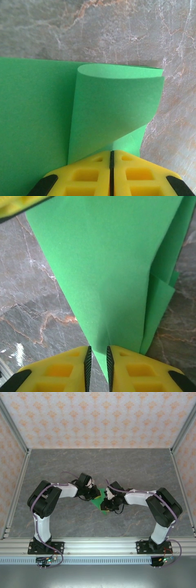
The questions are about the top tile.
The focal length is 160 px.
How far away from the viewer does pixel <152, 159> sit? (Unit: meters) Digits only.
0.143
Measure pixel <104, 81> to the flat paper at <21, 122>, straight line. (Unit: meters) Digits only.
0.035
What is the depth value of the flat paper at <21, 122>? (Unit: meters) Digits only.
0.053
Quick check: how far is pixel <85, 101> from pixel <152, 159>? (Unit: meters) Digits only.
0.108
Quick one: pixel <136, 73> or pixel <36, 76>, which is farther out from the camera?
pixel <136, 73>
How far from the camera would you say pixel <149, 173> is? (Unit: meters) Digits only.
0.066
